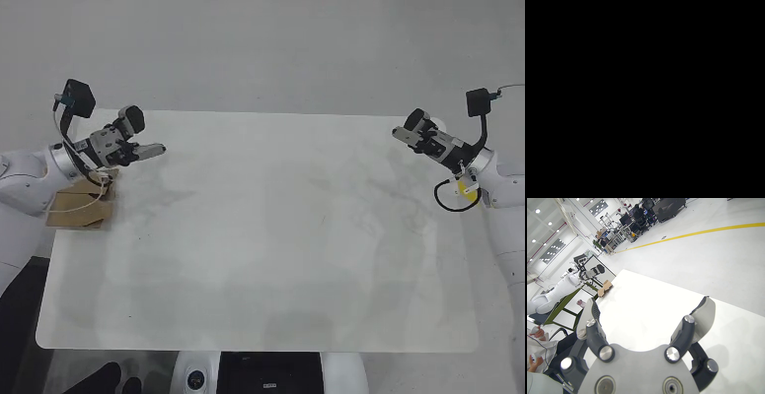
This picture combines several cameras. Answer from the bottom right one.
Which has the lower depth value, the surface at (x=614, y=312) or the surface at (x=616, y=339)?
The surface at (x=616, y=339).
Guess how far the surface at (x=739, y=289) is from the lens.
The camera is 0.713 m from the surface at (x=739, y=289).
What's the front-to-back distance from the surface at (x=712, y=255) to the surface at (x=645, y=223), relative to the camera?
2.125 m more distance.
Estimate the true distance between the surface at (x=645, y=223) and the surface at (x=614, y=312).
Estimated: 3.788 m.
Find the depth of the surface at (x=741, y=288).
The surface at (x=741, y=288) sits about 0.706 m away.
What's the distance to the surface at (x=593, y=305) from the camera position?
0.096 m or so.
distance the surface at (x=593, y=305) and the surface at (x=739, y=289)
Straight line: 1.073 m.
